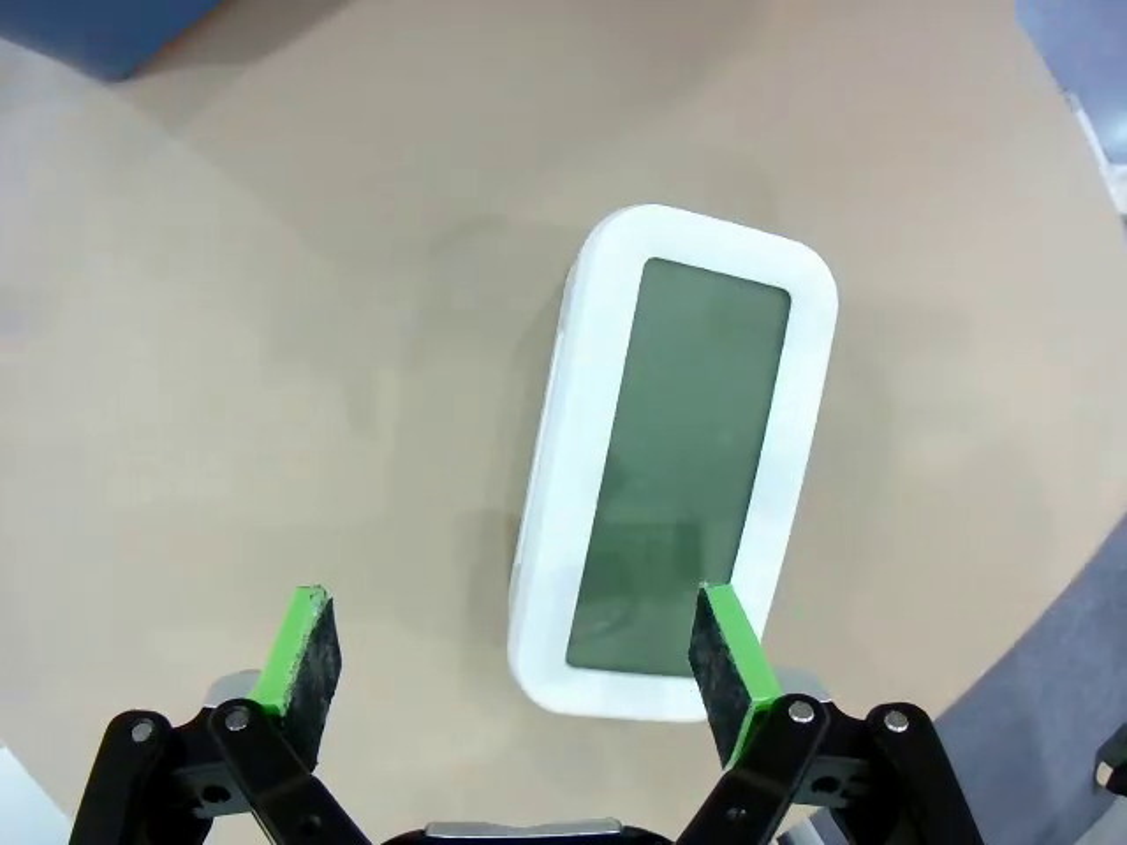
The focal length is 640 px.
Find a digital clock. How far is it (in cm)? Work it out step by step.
Position in the image: (678, 458)
Edge pixels: (538, 444), (797, 494)
Span in pixels = √((797 − 538)² + (494 − 444)²) = 264 px
Physical span ≈ 7.1 cm
Depth = focal length × physical span / span in pixels = 640 × 7.1 / 264 = 17.2 cm
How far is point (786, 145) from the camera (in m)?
0.196
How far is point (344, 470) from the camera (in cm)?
19.7
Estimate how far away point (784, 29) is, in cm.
19.0
